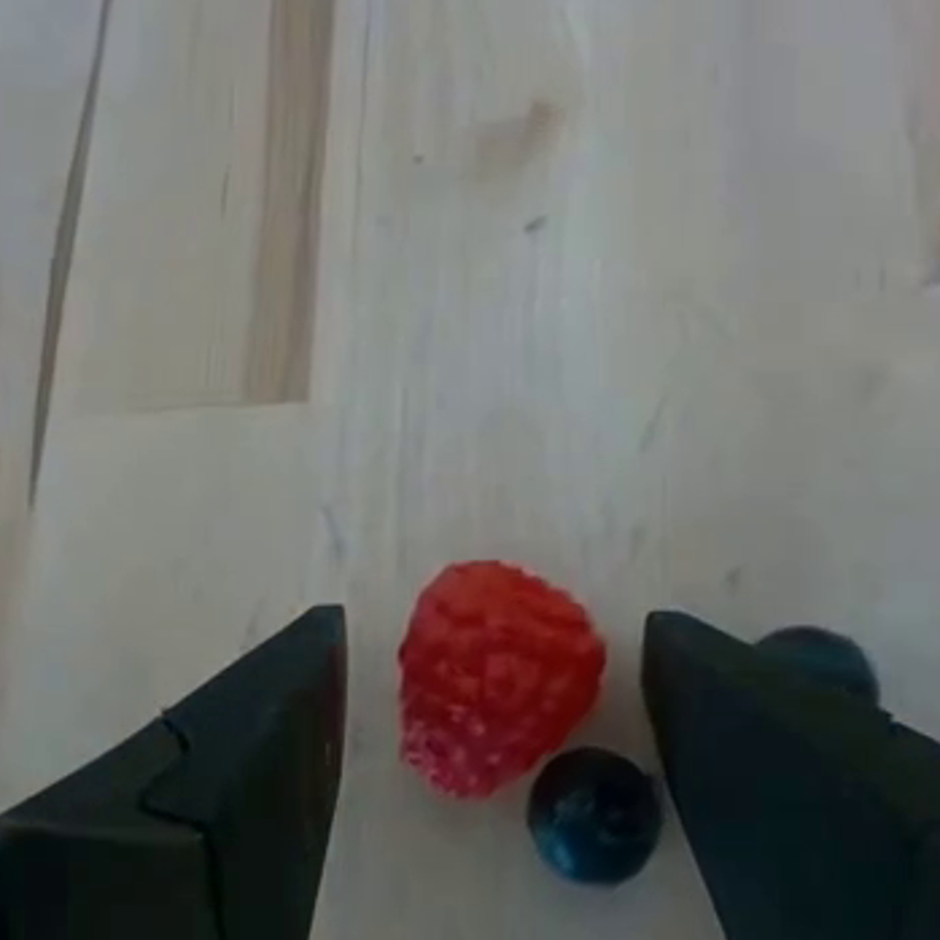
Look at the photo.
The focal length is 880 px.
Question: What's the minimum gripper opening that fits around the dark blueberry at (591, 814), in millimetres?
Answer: 15 millimetres

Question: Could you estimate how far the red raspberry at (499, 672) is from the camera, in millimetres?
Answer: 97 millimetres

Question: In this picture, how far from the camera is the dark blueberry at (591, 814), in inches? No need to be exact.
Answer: 4 inches

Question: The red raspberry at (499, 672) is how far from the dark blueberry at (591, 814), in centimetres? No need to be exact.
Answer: 2 centimetres

